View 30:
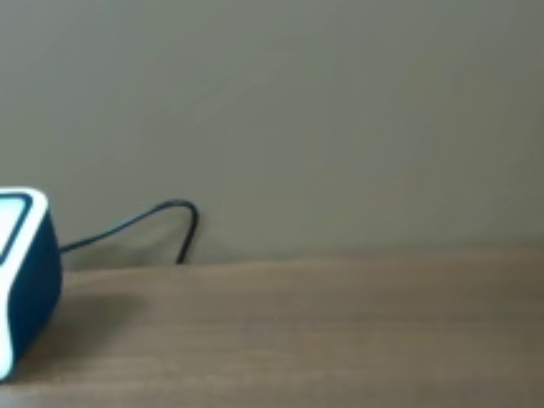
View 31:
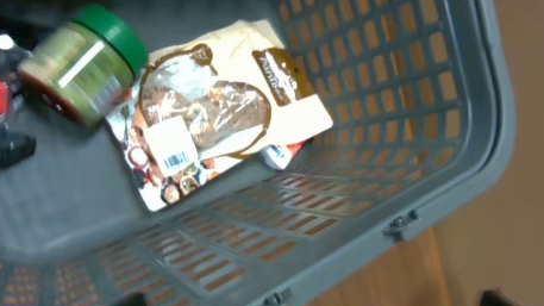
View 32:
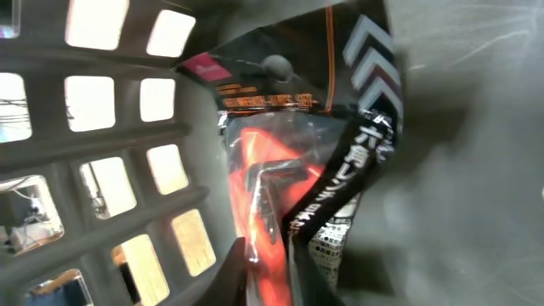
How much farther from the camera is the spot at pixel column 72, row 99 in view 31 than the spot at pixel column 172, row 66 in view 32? 23cm.
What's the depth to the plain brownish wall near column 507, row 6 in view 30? 56cm.
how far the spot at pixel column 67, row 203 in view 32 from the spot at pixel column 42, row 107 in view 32 3cm.
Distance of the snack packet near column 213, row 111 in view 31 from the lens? 42cm.
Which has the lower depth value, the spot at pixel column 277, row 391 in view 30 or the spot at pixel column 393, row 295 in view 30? The spot at pixel column 277, row 391 in view 30.
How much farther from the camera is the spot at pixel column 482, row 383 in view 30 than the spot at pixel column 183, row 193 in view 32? 33cm.
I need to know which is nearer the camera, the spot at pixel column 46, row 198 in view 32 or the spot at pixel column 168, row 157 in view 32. The spot at pixel column 46, row 198 in view 32.
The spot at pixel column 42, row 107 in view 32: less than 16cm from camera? Yep.
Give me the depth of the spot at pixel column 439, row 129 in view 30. 60cm.
